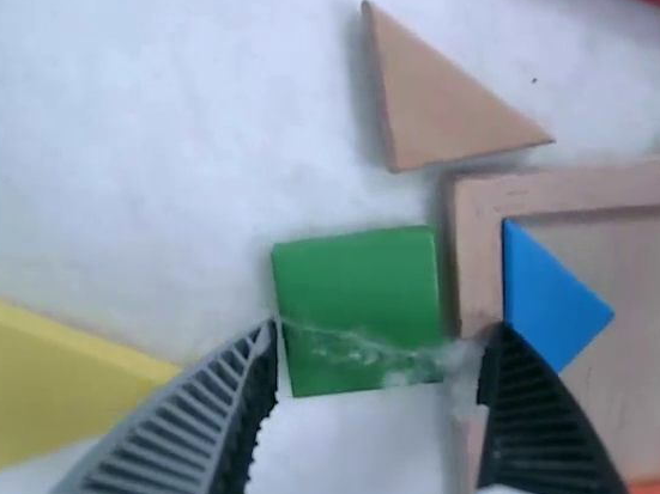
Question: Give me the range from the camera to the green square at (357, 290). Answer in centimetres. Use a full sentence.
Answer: The depth of the green square at (357, 290) is 11.6 centimetres.

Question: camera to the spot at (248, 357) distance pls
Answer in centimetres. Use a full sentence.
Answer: The camera is separated from the spot at (248, 357) by 10.9 centimetres.

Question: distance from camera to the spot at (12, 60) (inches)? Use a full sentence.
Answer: The distance from the camera to the spot at (12, 60) is 4.3 inches.

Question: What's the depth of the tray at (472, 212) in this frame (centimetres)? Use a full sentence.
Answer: The tray at (472, 212) lies at roughly 11.8 centimetres from the camera.

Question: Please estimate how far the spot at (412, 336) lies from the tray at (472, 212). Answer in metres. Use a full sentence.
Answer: distance from the spot at (412, 336) to the tray at (472, 212) is roughly 0.030 metres

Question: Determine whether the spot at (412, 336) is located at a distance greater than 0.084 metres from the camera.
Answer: yes

